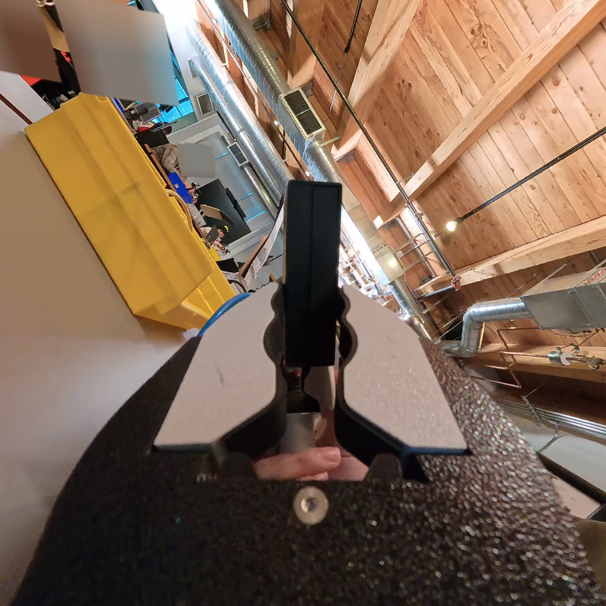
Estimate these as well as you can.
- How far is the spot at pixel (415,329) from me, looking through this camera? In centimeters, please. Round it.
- Maybe 369 cm.
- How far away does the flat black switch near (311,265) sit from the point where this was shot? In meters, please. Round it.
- It's about 0.13 m away.
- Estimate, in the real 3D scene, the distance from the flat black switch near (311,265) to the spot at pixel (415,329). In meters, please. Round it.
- ~3.88 m
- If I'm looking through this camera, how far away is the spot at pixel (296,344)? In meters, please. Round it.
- The depth is 0.13 m.
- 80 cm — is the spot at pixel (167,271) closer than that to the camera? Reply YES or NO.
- YES.
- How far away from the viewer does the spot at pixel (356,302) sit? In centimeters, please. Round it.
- The depth is 11 cm.
